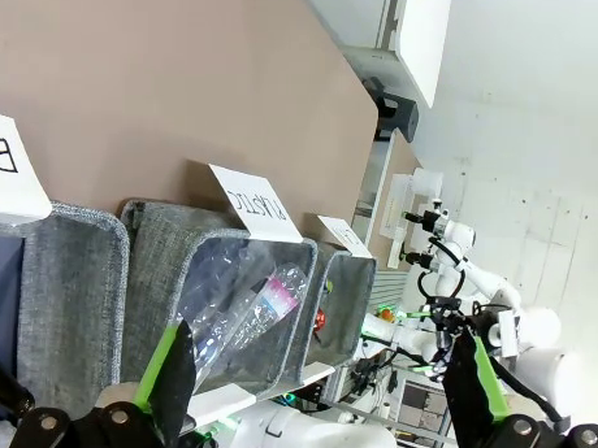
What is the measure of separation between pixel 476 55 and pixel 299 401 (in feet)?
8.292

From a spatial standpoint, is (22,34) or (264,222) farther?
(264,222)

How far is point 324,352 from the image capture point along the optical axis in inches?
37.16

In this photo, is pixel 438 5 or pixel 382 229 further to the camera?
pixel 382 229

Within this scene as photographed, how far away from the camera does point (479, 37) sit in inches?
108.92

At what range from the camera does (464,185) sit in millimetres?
3528

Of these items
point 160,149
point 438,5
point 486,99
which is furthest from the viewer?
point 486,99

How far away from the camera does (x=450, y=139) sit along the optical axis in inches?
142.20

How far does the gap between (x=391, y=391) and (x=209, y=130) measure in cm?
262.7

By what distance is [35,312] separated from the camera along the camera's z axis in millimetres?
349

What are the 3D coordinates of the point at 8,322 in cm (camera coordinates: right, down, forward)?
(-23.9, 8.1, 33.1)

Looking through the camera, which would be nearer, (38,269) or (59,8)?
(59,8)

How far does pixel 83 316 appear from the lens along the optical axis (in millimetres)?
347

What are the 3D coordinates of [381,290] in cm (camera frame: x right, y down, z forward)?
(40.1, 32.1, 225.3)

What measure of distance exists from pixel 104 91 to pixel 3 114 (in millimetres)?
113

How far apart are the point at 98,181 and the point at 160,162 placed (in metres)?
0.085

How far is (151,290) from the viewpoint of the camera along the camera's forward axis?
403mm

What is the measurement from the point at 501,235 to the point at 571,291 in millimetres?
709

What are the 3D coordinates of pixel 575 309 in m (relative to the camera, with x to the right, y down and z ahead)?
(2.091, 0.644, 3.109)

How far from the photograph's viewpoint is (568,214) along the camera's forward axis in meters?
3.194

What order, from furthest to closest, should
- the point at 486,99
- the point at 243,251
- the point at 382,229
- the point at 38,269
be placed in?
the point at 486,99
the point at 382,229
the point at 243,251
the point at 38,269

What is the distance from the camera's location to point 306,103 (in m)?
0.735

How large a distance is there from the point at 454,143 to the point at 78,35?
3.588 m
